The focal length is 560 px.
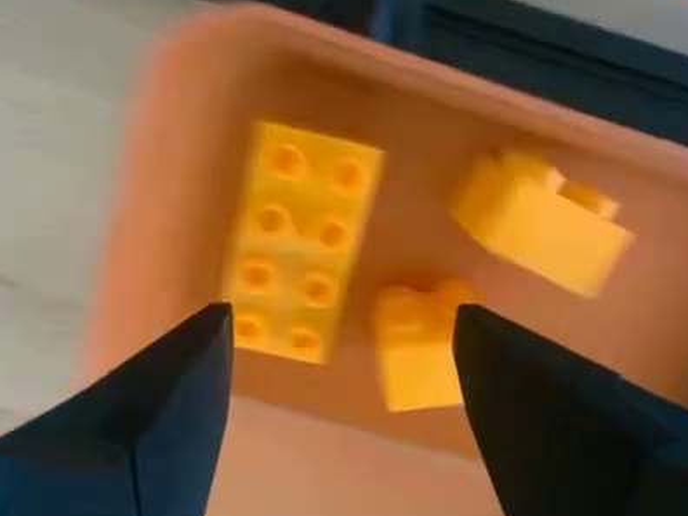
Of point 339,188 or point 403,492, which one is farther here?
point 403,492

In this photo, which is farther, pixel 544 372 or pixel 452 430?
pixel 452 430

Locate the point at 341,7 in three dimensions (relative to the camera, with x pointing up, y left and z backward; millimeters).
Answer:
(65, 1, -146)

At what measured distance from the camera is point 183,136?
167mm

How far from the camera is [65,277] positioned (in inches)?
6.98

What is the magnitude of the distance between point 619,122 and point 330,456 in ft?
0.477

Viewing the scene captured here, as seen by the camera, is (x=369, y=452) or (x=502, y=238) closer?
(x=502, y=238)

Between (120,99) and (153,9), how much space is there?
0.090 feet

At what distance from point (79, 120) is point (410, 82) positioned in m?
0.098

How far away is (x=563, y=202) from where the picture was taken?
158mm

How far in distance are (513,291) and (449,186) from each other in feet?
0.136

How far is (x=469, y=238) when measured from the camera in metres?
0.183

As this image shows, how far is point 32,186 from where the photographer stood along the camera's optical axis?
0.547 ft

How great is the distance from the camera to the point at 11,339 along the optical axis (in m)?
0.183

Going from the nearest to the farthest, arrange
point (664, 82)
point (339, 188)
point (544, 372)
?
point (544, 372) < point (339, 188) < point (664, 82)

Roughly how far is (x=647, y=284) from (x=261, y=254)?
0.405ft

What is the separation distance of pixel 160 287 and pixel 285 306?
0.054 meters

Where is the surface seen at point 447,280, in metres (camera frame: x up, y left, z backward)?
(-0.007, -0.033, -0.186)

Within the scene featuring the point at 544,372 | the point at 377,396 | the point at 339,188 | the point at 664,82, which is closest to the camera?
the point at 544,372

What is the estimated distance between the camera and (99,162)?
0.547 feet

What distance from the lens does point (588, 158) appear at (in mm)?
169

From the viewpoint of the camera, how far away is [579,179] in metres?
0.169

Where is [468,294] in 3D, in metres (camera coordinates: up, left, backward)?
(-0.011, -0.037, -0.177)
